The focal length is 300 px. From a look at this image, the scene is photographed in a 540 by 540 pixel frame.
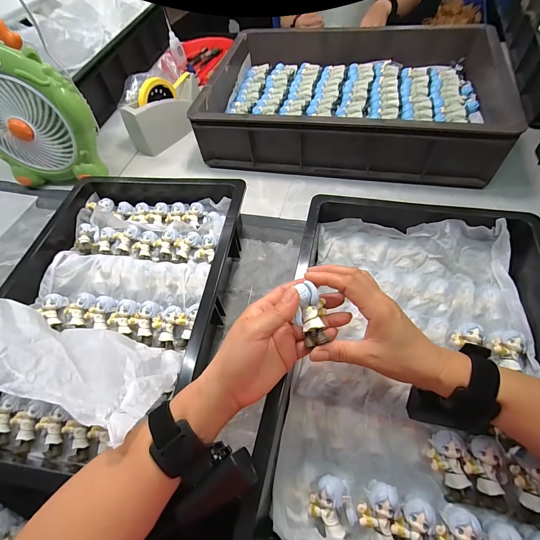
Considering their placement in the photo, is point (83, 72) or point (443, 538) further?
point (83, 72)

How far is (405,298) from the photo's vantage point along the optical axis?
0.408 metres

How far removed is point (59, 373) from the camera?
0.294 metres

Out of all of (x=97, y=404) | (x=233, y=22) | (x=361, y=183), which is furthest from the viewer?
(x=233, y=22)

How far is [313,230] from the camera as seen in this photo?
0.416 metres

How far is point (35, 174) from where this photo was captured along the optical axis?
2.013 ft

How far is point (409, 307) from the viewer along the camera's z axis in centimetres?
40.4

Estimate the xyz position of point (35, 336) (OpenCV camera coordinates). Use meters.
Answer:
(-0.248, 0.071, 0.318)

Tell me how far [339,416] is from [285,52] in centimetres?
78.6

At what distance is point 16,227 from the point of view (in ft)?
1.904

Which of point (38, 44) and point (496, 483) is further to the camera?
point (38, 44)

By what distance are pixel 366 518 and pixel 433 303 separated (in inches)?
10.28

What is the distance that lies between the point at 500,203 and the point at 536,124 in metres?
0.215

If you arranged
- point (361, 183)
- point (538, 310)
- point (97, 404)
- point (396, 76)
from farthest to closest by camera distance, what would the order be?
point (396, 76) → point (361, 183) → point (538, 310) → point (97, 404)

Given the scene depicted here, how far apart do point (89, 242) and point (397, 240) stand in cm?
47.9

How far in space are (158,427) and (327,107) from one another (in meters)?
0.633

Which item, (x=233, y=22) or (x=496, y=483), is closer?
(x=496, y=483)

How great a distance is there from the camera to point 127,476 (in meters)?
0.218

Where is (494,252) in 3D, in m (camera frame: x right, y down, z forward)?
(0.307, -0.023, 0.409)

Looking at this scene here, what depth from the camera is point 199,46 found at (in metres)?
0.890

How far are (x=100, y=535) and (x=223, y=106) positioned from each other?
0.688 metres

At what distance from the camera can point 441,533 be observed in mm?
258

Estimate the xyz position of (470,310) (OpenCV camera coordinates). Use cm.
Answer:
(25.9, 5.3, 38.6)
